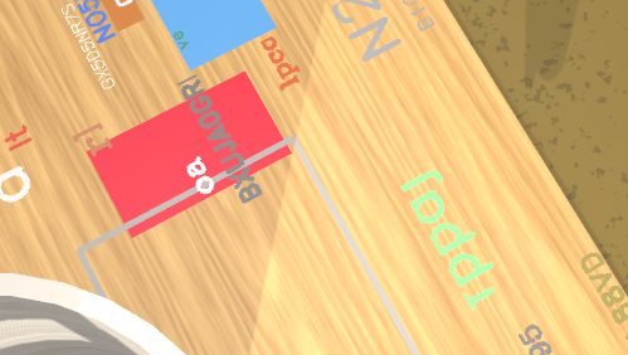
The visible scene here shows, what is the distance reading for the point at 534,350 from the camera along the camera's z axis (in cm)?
17.8

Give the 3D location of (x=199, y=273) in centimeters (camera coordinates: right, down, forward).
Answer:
(-2.8, 2.3, 17.8)

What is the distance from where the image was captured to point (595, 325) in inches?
7.08

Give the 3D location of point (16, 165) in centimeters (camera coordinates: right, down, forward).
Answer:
(-7.3, -0.3, 18.1)

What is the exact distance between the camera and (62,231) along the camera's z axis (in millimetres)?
178

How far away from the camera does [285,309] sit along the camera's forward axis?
177 millimetres

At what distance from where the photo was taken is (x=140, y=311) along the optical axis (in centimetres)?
17.5

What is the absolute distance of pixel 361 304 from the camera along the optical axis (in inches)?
7.01

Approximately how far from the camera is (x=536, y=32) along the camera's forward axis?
19.8 centimetres

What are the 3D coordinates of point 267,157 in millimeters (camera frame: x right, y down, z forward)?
(-12, -5, 185)

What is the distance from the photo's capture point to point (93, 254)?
177 mm

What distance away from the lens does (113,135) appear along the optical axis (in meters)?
0.184
